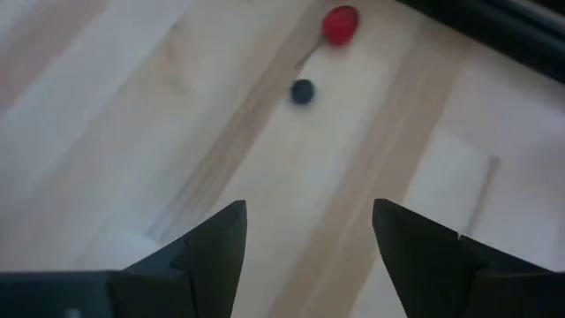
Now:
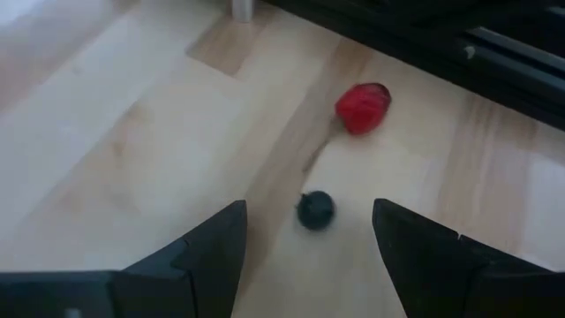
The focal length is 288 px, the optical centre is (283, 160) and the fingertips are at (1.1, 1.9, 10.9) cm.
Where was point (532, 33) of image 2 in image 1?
out of view
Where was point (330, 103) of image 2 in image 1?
[318, 21]
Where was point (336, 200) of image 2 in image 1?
[317, 84]
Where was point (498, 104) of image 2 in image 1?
[445, 26]
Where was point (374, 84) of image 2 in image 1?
[348, 6]
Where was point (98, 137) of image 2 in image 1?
[157, 42]
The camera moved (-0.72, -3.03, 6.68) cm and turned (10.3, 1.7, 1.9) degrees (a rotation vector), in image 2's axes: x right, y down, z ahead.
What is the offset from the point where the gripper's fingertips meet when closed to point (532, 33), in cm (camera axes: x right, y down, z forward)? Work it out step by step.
Match in image 1: out of view, so can't triangulate
Depth ≈ 14.6 cm
Right of the camera ≈ 12.8 cm
Down from the camera ≈ -6.5 cm
Offset = (right, down, depth) - fingertips = (12.8, -6.5, 14.6) - (1.1, 1.9, 10.9) = (11.7, -8.4, 3.7) cm
Is that point where the fingertips would close? no
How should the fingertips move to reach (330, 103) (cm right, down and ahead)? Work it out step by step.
Match in image 1: (318, 21)
Lens distortion: small
With the camera's turn undone = (318, 21) rotated by (-10.3, -1.7, -1.9) degrees = (304, 80)
Parallax in x = 304 - 330 = -26 px
Pixels from centre = 304 - 283 = 21 px
Depth = (focal length × move right - pixels from centre × move ahead) / parallax = (288 × (-0.72) - 21 × 6.68) / (-26) = (-207.36 - 140.28) / (-26) = -347.64 / (-26) = 13.4 cm
Right of the camera = (x - centre x) × depth / focal length = (330 - 283) × 13.4 / 288 = 2.2 cm
Down from the camera = (y - centre y) × depth / focal length = (103 - 160) × 13.4 / 288 = -2.7 cm
Offset = (right, down, depth) - fingertips = (2.2, -2.7, 13.4) - (1.1, 1.9, 10.9) = (1.1, -4.6, 2.5) cm
Is that point where the fingertips would close? no
